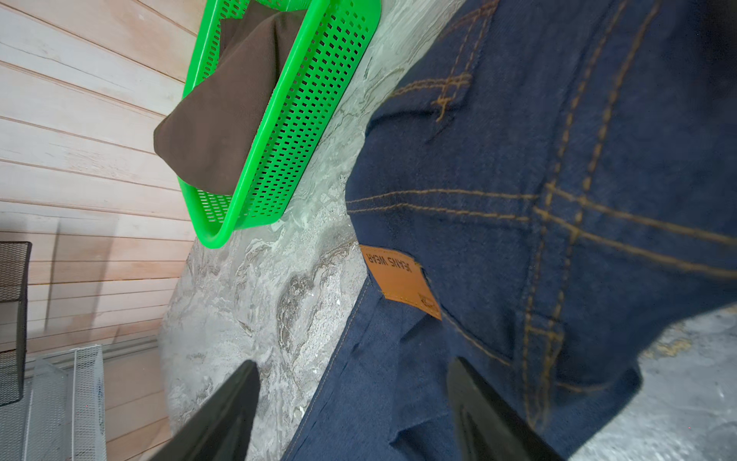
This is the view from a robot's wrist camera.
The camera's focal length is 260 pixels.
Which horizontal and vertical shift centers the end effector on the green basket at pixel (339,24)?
0.8 cm to the left; 13.7 cm up.
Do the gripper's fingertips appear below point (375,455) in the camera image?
No.
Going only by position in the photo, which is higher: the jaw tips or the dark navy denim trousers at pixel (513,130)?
The dark navy denim trousers at pixel (513,130).
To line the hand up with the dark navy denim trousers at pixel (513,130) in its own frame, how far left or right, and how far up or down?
6.5 cm to the right; 7.3 cm up.
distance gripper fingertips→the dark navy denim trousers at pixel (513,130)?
10.8 cm.
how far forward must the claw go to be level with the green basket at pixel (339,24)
23.7 cm.
